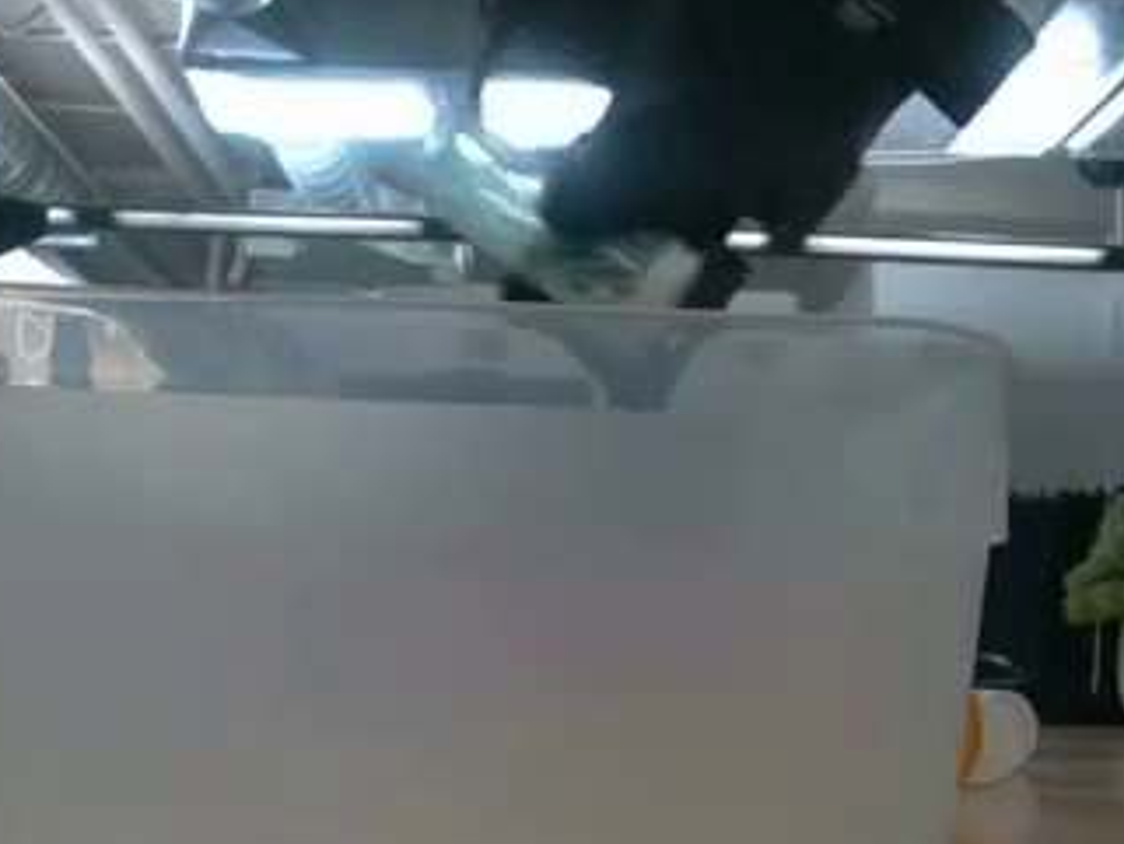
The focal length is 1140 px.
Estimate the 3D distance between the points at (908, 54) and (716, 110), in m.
0.091
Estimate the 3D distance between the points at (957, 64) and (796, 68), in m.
0.144
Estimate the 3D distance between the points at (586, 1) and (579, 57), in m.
0.016
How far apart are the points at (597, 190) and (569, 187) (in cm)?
0.6
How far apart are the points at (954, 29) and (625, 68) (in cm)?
10.5
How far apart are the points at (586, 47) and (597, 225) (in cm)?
11.0
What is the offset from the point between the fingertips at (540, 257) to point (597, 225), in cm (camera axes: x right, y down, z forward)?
1.2, -0.4, -0.9
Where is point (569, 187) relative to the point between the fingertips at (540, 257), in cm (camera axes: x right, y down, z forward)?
0.6, -1.2, -0.9
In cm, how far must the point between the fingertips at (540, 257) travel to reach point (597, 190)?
1.8
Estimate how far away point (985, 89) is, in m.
0.366
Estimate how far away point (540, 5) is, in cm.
30.9
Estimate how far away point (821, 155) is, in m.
0.262
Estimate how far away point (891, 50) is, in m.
0.302
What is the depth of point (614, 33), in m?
0.310
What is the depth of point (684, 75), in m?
0.252
